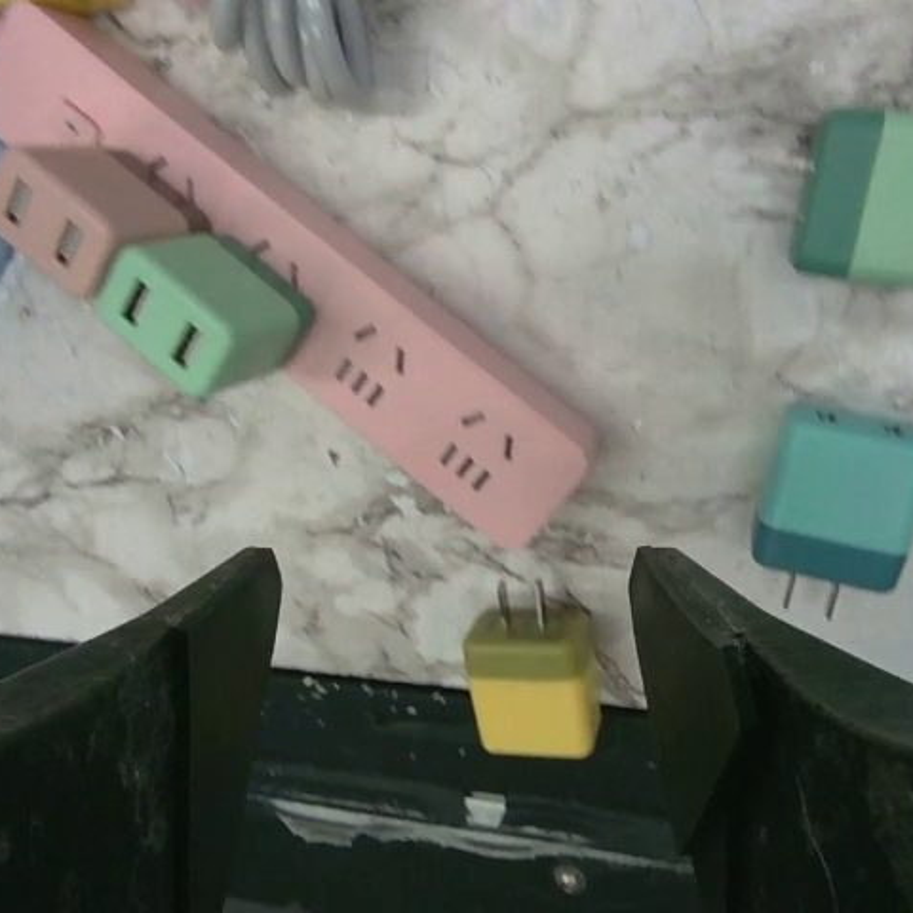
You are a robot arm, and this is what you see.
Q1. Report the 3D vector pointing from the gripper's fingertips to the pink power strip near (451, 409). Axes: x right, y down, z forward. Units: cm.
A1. [-0.6, -3.4, 10.1]

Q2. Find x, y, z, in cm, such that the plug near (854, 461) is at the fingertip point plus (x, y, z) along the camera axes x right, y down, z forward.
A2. [10.4, -1.9, 7.4]

